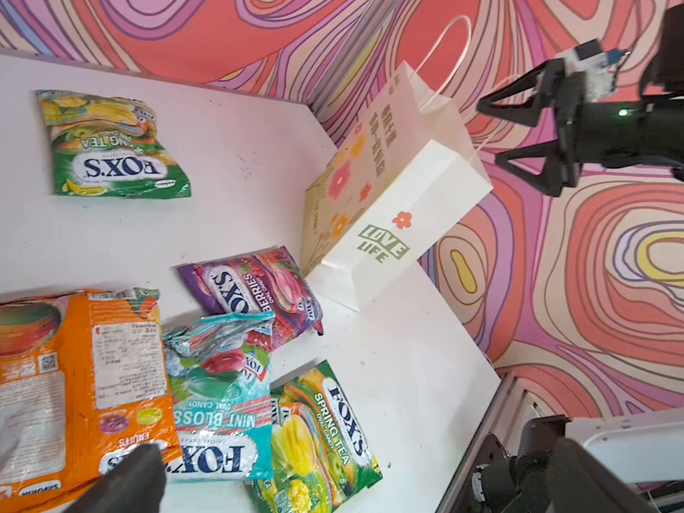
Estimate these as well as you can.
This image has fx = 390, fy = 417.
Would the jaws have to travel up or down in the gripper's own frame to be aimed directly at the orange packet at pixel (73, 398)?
down
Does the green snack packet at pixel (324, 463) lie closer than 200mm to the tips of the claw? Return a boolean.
false
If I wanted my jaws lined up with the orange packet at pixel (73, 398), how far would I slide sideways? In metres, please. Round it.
0.19m to the left
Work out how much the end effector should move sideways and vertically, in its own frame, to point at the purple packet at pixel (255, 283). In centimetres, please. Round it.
11cm to the left and 16cm down
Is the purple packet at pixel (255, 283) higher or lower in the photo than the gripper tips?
higher
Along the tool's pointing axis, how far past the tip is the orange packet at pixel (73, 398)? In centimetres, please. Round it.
14cm
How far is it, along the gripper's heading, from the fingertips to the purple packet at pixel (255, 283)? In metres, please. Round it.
0.33m
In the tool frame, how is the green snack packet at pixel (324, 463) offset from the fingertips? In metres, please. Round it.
0.02m to the left, 0.27m down and 0.20m forward
